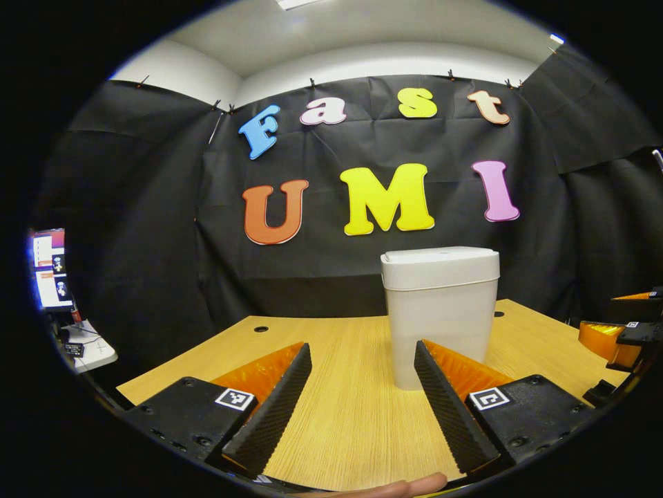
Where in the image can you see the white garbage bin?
(440, 311)

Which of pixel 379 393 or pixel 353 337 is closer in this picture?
pixel 379 393

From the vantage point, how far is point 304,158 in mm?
828

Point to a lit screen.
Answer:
(51, 268)

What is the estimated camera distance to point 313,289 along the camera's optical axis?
0.81 metres

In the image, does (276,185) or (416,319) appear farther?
(276,185)

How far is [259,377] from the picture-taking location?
98 millimetres

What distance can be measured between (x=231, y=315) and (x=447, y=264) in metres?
0.89

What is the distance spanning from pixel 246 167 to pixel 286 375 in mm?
965

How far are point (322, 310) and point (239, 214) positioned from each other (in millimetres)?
555

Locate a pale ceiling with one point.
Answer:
(370, 28)

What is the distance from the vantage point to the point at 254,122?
0.86 m

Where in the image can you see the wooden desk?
(356, 422)

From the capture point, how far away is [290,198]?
2.722 feet

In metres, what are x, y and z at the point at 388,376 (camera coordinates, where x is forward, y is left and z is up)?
(0.369, -0.105, -0.296)

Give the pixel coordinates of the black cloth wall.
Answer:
[156, 277]

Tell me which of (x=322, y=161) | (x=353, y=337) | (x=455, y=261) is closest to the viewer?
(x=455, y=261)

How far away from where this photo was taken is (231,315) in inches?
33.61

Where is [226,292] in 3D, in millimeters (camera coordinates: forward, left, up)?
(852, 453, -204)

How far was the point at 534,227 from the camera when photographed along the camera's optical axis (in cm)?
60.3

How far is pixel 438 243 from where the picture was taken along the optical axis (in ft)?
2.39

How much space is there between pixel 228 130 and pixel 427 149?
94.6 centimetres
